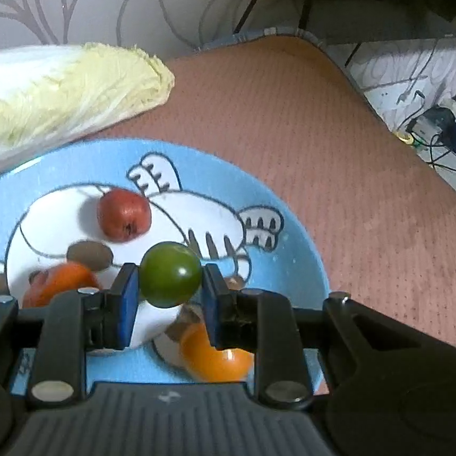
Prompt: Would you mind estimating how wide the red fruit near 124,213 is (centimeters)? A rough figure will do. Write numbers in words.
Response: three centimetres

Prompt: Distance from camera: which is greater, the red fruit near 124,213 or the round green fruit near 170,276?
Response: the red fruit

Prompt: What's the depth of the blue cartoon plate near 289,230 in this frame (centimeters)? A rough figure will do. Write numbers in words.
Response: twenty-one centimetres

